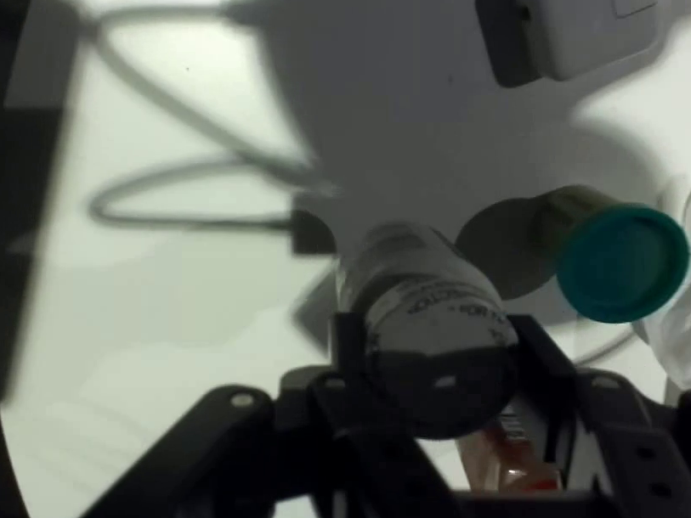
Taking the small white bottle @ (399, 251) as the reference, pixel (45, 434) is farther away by 6.4 inches.
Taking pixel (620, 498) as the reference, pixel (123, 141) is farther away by 7.6 inches.
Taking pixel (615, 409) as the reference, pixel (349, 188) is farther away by 7.0 inches.
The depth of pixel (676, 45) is 10.9 inches.
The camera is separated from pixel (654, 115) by 11.4 inches.
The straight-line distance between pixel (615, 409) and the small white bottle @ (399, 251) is 3.2 inches.
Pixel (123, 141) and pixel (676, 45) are 9.7 inches apart.
